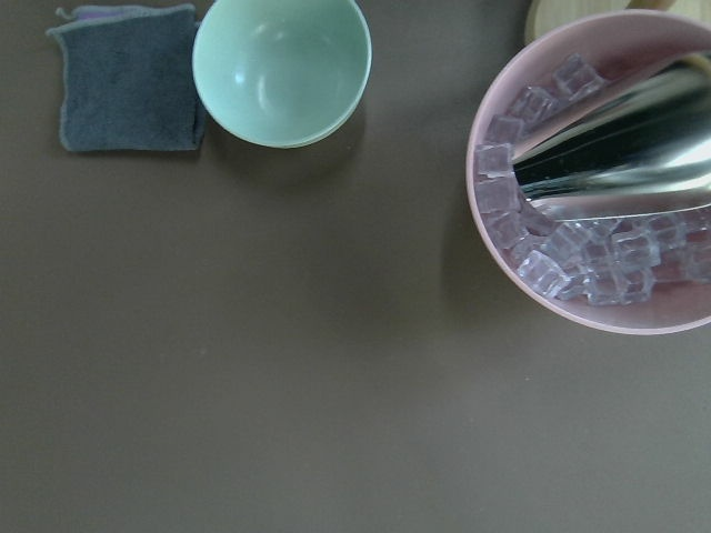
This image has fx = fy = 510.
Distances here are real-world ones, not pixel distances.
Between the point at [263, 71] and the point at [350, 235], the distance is 0.155 m.
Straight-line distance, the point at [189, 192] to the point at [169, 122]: 0.063 m.
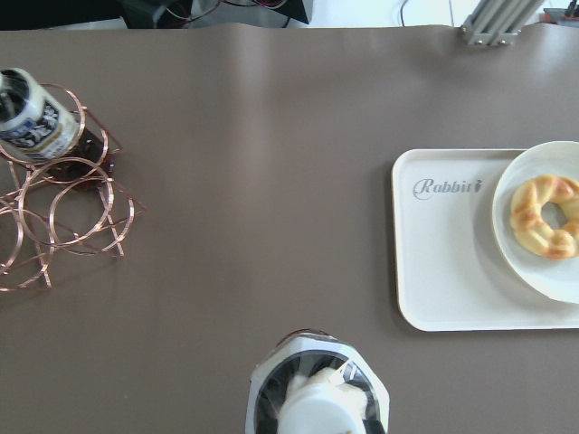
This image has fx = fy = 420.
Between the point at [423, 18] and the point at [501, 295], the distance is 0.468 m.
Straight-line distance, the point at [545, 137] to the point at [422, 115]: 0.164 m.
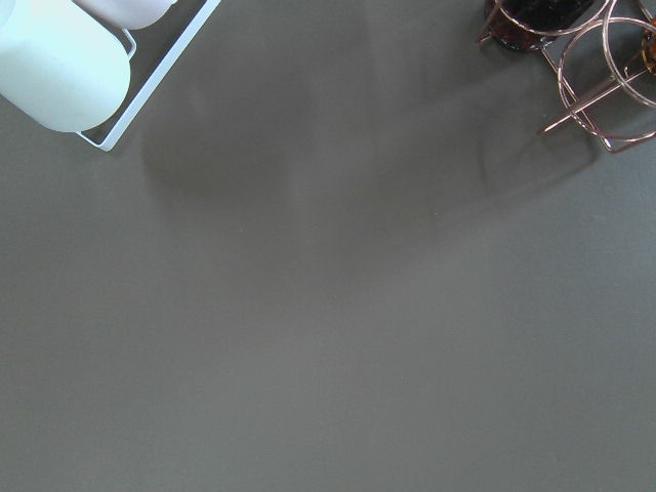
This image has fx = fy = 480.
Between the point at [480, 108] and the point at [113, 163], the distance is 0.303 m.
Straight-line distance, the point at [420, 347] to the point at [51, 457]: 0.309 m.
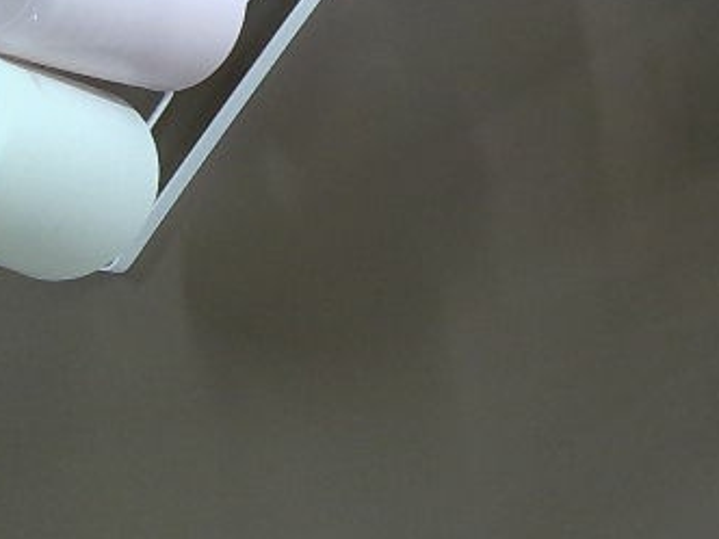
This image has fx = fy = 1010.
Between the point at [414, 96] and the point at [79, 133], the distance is 0.161 m.
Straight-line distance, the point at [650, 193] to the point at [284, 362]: 0.177 m.
